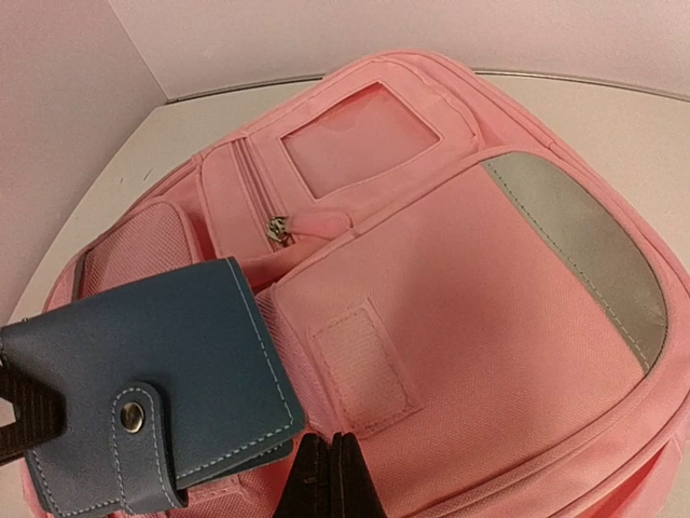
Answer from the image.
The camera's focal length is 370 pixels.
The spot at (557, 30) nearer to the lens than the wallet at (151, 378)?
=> no
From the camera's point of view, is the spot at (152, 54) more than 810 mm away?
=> no
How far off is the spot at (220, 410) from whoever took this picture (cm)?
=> about 9.9 cm
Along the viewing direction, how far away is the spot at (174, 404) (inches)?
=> about 3.9 in
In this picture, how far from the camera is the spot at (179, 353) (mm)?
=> about 105 mm
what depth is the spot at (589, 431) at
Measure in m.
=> about 0.091 m
